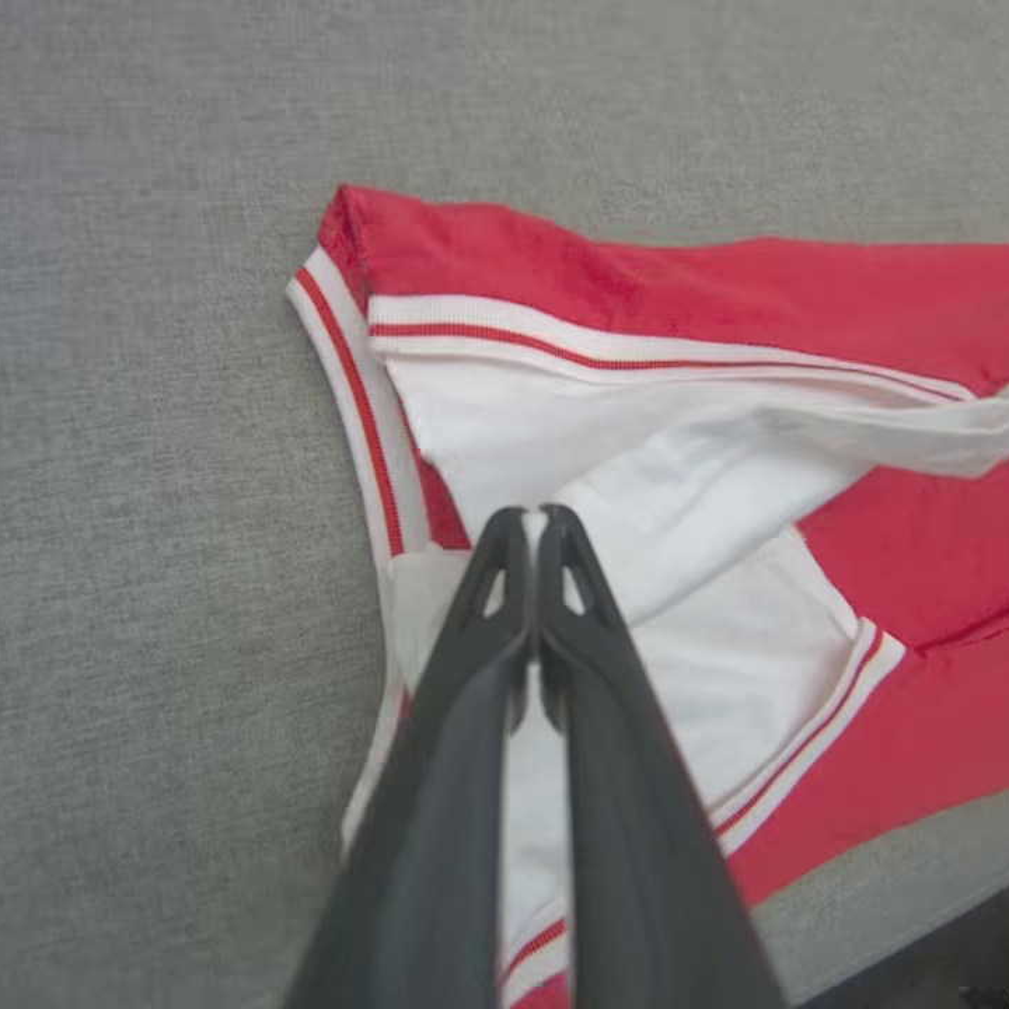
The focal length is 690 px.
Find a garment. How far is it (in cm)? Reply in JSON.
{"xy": [898, 597], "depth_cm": 21.6}
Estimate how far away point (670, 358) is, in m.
0.194
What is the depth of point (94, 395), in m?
0.164
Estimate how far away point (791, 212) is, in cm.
23.9
